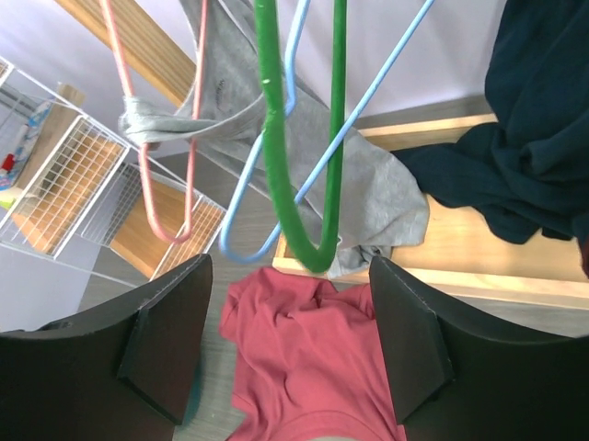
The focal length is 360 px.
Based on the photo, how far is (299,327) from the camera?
0.494 m

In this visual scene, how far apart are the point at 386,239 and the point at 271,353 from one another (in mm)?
236

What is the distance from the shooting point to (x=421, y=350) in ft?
0.292

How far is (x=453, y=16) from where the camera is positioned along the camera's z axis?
0.458 metres

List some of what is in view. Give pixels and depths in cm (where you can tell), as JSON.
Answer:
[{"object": "navy garment", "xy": [534, 138], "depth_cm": 34.0}, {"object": "pink hanger", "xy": [189, 165]}, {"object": "grey garment", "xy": [386, 193], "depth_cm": 48.6}, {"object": "thick green hanger", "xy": [271, 119]}]

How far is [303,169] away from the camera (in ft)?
1.227

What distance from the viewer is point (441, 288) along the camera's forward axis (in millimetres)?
440

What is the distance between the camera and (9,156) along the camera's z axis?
58.0 cm

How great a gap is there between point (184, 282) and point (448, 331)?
0.077 m

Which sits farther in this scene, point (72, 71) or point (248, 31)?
point (72, 71)

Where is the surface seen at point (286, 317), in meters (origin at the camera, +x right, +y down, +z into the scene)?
(-0.013, 0.136, 0.503)

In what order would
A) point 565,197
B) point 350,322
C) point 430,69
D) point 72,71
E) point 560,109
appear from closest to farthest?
point 560,109 < point 565,197 < point 350,322 < point 430,69 < point 72,71

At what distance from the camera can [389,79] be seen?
571 mm

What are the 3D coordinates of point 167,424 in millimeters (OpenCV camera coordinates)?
(-36, 57, 100)

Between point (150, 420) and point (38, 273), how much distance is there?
87.3cm

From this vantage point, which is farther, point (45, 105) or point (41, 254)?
point (45, 105)

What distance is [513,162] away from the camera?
38.0cm

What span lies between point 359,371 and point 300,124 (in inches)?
12.37
